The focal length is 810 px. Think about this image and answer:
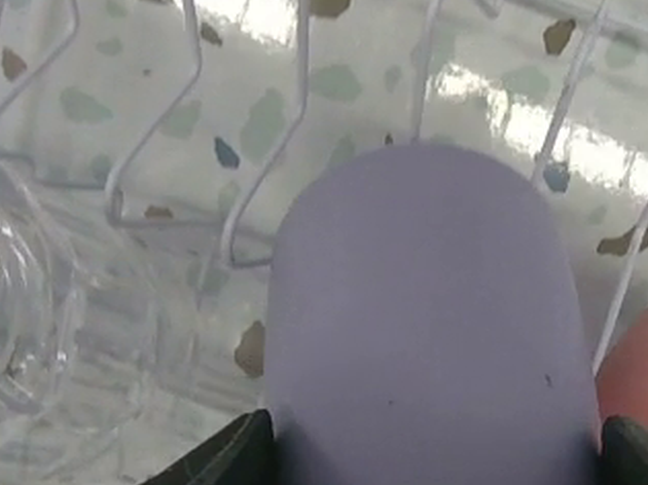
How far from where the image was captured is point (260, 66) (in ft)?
0.91

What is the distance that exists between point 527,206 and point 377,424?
6.1 centimetres

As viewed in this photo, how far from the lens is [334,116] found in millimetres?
275

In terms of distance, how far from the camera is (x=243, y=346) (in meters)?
0.29

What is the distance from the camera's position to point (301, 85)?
10.79 inches

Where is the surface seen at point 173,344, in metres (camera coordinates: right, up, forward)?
(-0.052, -0.036, 0.294)

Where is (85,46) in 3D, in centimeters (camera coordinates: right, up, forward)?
(-7.6, 6.2, 28.4)

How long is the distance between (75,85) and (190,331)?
0.292ft

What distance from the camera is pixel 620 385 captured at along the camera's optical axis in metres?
0.19

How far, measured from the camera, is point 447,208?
153mm

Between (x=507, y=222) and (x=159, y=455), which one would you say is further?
(x=159, y=455)

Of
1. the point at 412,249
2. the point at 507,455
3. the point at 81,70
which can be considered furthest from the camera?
the point at 81,70

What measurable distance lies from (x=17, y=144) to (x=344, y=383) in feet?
0.65

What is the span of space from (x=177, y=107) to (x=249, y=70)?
0.089 feet

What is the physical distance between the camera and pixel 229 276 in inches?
11.33

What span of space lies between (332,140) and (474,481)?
174mm

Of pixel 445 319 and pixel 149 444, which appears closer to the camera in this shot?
pixel 445 319

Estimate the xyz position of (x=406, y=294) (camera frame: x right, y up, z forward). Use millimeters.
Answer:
(14, -9, 140)

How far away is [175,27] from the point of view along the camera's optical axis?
279mm

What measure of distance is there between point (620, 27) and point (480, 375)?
172mm

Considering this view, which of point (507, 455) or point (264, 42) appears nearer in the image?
point (507, 455)

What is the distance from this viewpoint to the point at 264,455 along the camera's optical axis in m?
0.14

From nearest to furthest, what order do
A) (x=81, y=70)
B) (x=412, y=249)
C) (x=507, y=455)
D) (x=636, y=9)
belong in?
(x=507, y=455) → (x=412, y=249) → (x=636, y=9) → (x=81, y=70)
